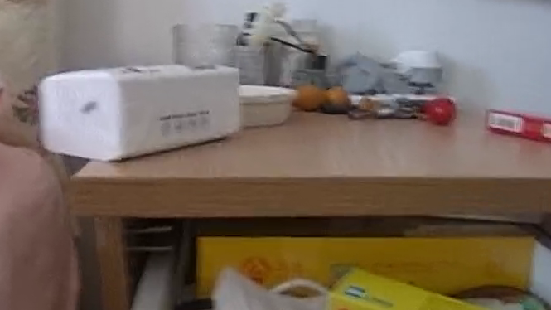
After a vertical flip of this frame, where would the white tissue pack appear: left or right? left
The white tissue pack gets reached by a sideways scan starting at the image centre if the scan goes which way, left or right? left
